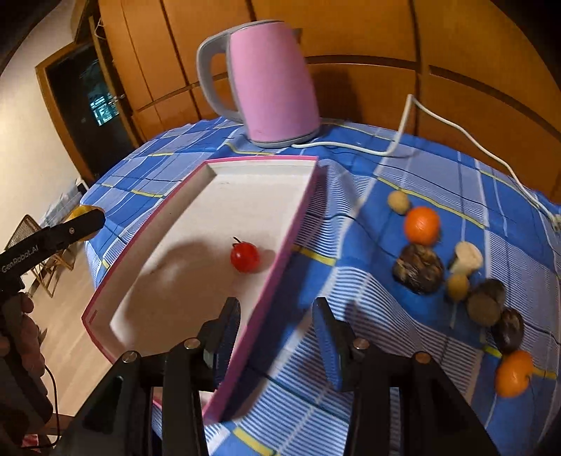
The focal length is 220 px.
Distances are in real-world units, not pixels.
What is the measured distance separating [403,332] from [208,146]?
0.491 m

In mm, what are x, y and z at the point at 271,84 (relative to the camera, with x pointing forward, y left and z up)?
(273, 7, 255)

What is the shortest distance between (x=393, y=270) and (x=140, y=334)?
24.0 cm

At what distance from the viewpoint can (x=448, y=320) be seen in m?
0.129

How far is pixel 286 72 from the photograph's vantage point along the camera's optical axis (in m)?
0.260

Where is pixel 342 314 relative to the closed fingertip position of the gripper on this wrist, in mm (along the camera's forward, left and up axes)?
(14, -47, -13)

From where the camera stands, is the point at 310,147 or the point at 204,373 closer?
the point at 204,373

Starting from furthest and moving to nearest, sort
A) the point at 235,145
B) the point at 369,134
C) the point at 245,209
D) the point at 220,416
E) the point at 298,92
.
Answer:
the point at 235,145 > the point at 369,134 > the point at 298,92 > the point at 245,209 > the point at 220,416

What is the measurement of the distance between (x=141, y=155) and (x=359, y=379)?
33.46 inches

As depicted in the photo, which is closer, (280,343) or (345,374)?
(345,374)

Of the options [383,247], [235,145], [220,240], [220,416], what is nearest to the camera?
[220,416]

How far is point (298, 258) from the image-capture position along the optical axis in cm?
19.4

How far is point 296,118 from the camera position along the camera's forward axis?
0.318m

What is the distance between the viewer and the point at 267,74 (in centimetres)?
26.0

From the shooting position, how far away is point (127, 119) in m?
1.310

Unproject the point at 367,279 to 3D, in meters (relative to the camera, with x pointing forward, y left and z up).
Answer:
(0.145, -0.067, -0.025)

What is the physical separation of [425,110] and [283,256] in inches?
13.53

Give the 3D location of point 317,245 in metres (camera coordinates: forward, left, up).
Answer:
(0.200, -0.039, -0.001)

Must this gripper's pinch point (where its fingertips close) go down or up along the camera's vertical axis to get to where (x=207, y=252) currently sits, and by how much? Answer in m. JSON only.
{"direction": "up", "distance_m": 0.028}

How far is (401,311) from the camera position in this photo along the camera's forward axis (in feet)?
0.451

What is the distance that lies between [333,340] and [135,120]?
1614mm

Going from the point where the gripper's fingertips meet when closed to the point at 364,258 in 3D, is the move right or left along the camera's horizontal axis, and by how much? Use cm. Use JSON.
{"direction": "right", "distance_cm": 6.9}

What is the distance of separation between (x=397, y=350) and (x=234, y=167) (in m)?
0.306

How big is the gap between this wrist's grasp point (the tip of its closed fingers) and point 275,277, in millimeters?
38

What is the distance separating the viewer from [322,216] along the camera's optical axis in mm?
224

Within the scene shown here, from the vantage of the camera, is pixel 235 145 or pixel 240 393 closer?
pixel 240 393

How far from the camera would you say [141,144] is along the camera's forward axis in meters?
1.500
